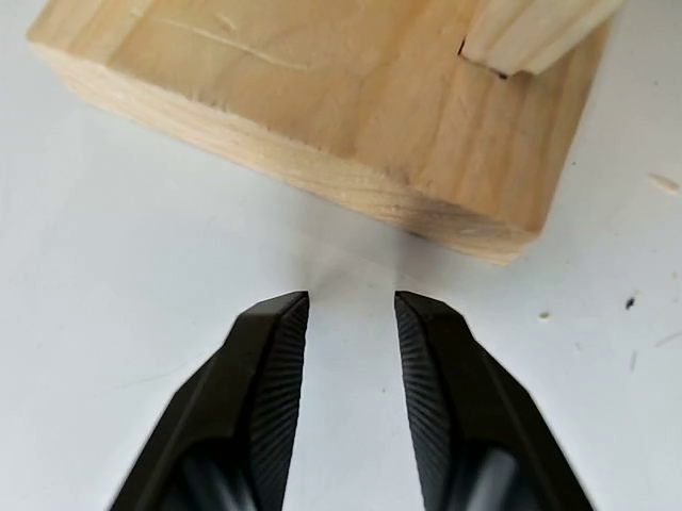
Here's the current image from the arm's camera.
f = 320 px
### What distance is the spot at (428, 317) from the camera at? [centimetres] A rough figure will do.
It's roughly 7 centimetres from the lens.

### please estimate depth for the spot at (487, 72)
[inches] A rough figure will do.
Around 3 inches.

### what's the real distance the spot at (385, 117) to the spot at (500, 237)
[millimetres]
approx 45 millimetres

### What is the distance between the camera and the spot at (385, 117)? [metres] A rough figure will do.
Estimated at 0.08 metres.

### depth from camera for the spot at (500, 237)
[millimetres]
Roughly 88 millimetres from the viewpoint.

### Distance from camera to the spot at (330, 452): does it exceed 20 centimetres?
no

